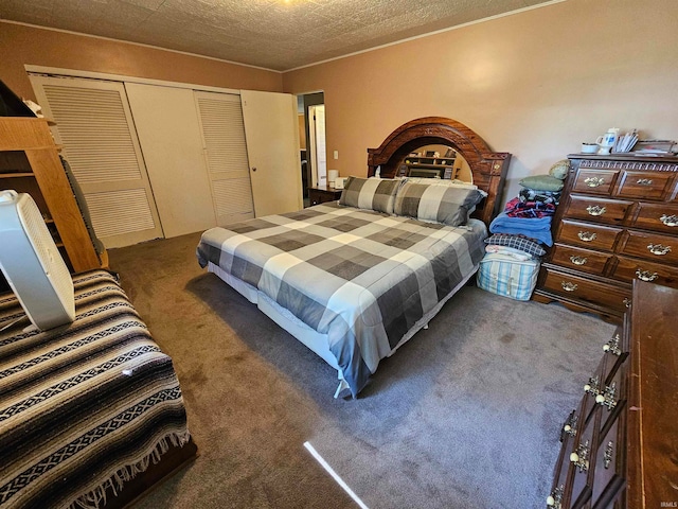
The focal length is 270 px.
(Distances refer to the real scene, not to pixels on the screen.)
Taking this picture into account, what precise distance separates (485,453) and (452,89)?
3.01 metres

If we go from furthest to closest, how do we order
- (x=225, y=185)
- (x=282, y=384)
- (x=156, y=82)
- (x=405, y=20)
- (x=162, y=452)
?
(x=225, y=185)
(x=156, y=82)
(x=405, y=20)
(x=282, y=384)
(x=162, y=452)

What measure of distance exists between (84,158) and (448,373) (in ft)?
13.7

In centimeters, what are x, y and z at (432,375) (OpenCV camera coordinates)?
(55, 72, 160)

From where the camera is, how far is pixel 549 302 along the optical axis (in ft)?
7.37

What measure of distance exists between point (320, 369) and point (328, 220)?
1.39m

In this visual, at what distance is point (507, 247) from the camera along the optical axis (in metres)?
2.25

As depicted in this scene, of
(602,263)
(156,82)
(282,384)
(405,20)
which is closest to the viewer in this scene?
(282,384)

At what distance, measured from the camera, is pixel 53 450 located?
2.61 ft

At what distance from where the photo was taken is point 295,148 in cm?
461

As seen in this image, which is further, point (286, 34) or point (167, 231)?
point (167, 231)

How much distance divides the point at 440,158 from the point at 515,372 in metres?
2.26

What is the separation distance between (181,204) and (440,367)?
3.81 meters

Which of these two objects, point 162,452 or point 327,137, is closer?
point 162,452

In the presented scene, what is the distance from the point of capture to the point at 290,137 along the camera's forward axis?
4.52m

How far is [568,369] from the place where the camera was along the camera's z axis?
5.33 ft

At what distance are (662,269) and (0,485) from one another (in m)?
3.19

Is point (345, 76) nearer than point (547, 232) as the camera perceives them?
No

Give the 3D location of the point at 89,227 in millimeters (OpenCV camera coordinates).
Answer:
(-1905, -206, 2068)

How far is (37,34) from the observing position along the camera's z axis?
8.41 feet

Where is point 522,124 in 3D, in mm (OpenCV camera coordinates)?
(1644, -1161, 2424)

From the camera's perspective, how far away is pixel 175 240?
12.2 feet

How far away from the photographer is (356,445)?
1.24 meters
